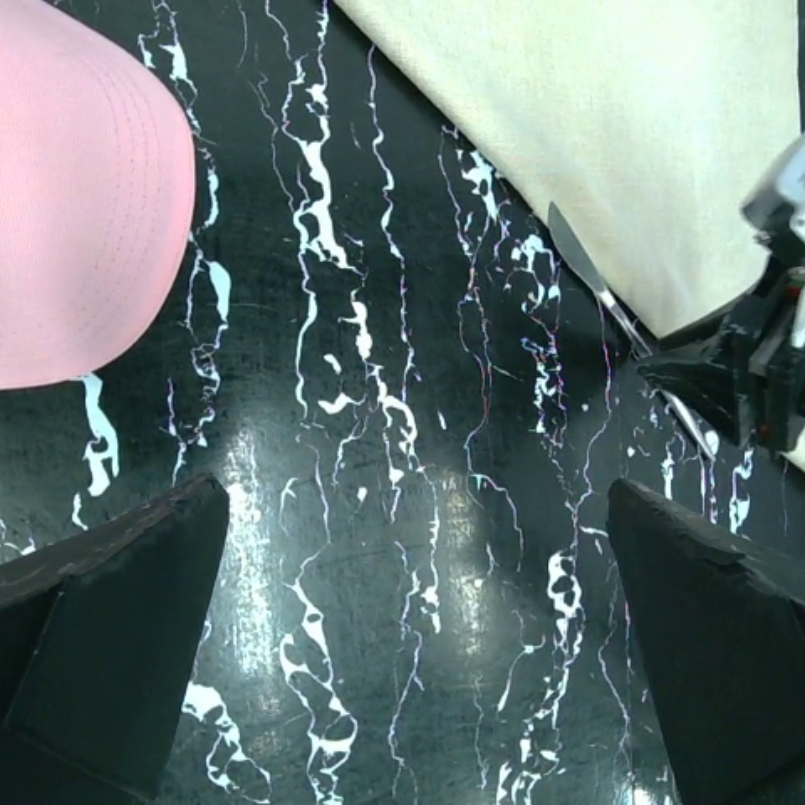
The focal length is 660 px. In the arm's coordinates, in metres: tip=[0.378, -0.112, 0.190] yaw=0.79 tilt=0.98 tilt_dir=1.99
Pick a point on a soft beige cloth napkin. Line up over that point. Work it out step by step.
Soft beige cloth napkin: at (631, 113)
Spot straight below the gripper: (239, 453)
Gap right in the image ~ 0.239 m
Gap up in the image ~ 0.217 m
Image right, in the arm's axes = (cos(yaw), sin(yaw)) = (cos(0.79), sin(0.79)) = (0.704, 0.710)
Image up, in the arm's axes = (-sin(yaw), cos(yaw)) = (-0.710, 0.704)
Move = gap right * image right + gap up * image up = 0.239 * (0.704, 0.710) + 0.217 * (-0.710, 0.704) = (0.014, 0.322) m
Goal = tip + move = (0.378, -0.112) + (0.014, 0.322) = (0.392, 0.210) m
Length of the move = sqrt(0.014**2 + 0.322**2) = 0.322 m
Lined up to begin with (within 0.02 m)? 0.322 >= 0.02, so no
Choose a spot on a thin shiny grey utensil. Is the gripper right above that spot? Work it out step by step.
Thin shiny grey utensil: at (567, 244)
Spot straight below the gripper: (239, 453)
Gap right in the image ~ 0.188 m
Gap up in the image ~ 0.124 m
Image right, in the arm's axes = (cos(yaw), sin(yaw)) = (cos(0.79), sin(0.79)) = (0.704, 0.710)
Image up, in the arm's axes = (-sin(yaw), cos(yaw)) = (-0.710, 0.704)
Move = gap right * image right + gap up * image up = 0.188 * (0.704, 0.710) + 0.124 * (-0.710, 0.704) = (0.044, 0.221) m
Goal = tip + move = (0.378, -0.112) + (0.044, 0.221) = (0.422, 0.109) m
Length of the move = sqrt(0.044**2 + 0.221**2) = 0.225 m
Lined up (within 0.02 m)? 0.225 >= 0.02, so no
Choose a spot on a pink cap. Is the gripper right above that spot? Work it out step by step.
Pink cap: at (42, 150)
Spot straight below the gripper: (239, 453)
Gap right in the image ~ -0.082 m
Gap up in the image ~ 0.107 m
Image right, in the arm's axes = (cos(yaw), sin(yaw)) = (cos(0.79), sin(0.79)) = (0.704, 0.710)
Image up, in the arm's axes = (-sin(yaw), cos(yaw)) = (-0.710, 0.704)
Move = gap right * image right + gap up * image up = -0.082 * (0.704, 0.710) + 0.107 * (-0.710, 0.704) = (-0.134, 0.017) m
Goal = tip + move = (0.378, -0.112) + (-0.134, 0.017) = (0.244, -0.095) m
Length of the move = sqrt((-0.134)**2 + 0.017**2) = 0.135 m
Lined up (within 0.02 m)? 0.135 >= 0.02, so no
